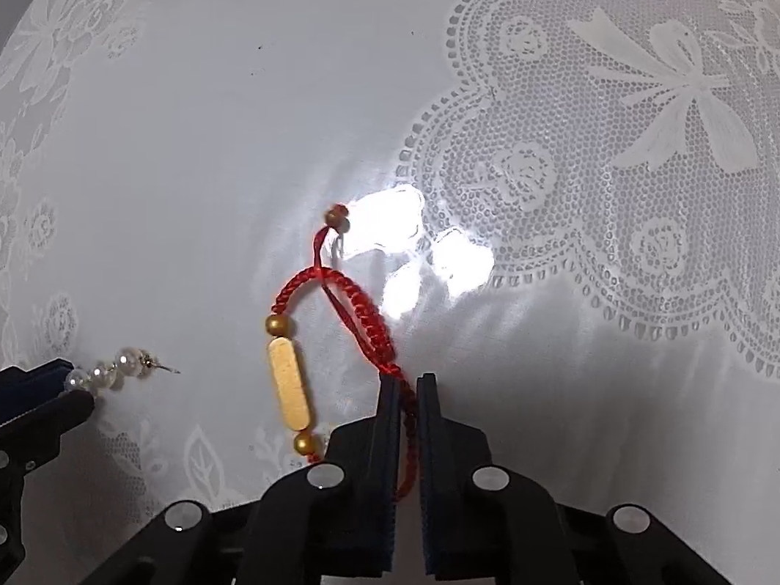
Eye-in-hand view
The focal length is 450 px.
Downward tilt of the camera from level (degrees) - 78 degrees
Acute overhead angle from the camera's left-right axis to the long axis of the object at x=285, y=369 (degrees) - 75 degrees
